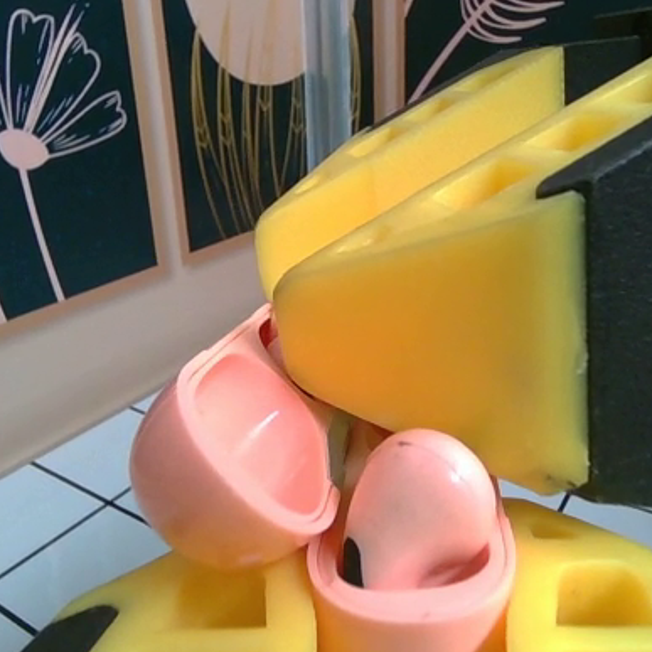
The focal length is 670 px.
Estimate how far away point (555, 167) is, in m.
0.072
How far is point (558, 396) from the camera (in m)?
0.068
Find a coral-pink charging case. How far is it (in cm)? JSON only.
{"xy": [229, 454], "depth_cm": 6.2}
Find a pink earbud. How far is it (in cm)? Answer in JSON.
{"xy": [420, 523], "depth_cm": 6.5}
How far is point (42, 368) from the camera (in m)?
0.581
